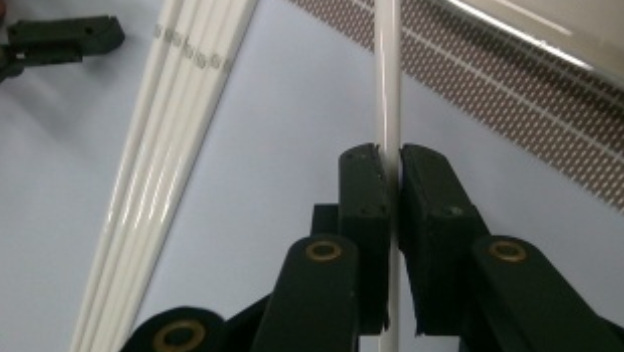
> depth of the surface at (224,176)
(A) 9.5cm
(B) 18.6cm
B
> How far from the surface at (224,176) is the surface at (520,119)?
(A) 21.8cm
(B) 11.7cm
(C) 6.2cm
B
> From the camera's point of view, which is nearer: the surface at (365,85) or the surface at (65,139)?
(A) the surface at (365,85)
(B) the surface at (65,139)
A
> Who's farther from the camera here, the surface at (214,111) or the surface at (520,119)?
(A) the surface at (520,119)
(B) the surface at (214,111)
B
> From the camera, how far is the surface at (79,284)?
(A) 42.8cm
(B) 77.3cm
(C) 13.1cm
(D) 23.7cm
D
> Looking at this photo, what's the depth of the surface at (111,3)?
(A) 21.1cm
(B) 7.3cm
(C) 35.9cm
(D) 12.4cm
A
